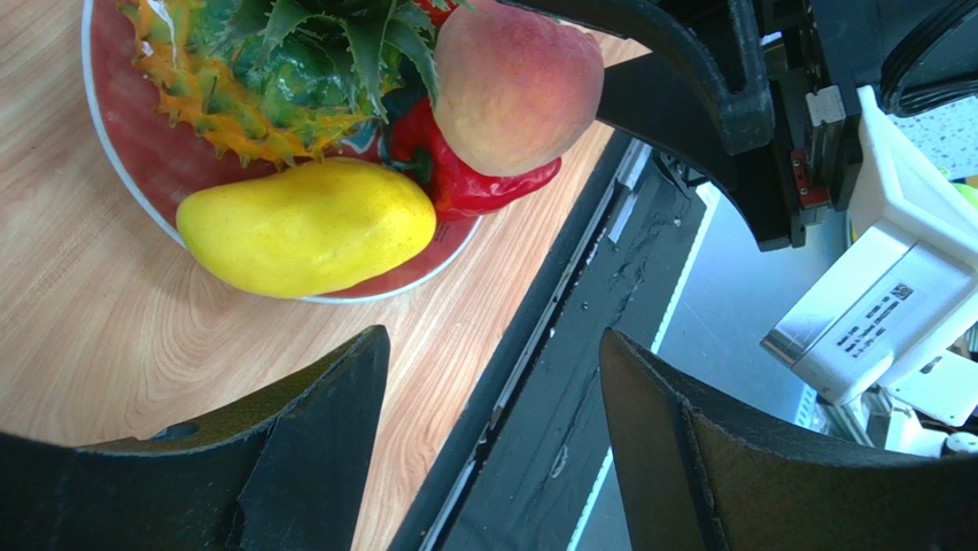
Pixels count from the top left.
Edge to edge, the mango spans 5.9 cm.
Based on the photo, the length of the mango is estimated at 11.0 cm.
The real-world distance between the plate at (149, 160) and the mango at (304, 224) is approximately 7.7 cm.
